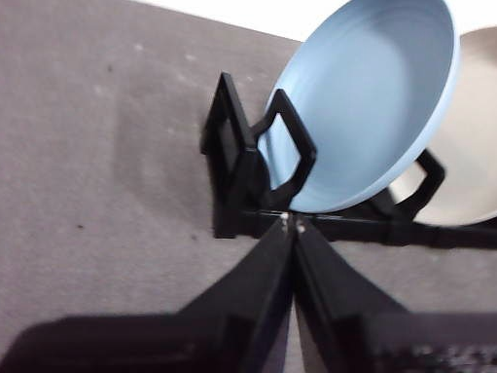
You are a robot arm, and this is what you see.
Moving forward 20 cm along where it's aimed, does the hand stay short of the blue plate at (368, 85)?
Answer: yes
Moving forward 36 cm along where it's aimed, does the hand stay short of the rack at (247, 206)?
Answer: no
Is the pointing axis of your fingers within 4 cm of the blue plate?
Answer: no
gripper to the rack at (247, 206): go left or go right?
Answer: left
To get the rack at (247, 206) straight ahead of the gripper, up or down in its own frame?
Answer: down
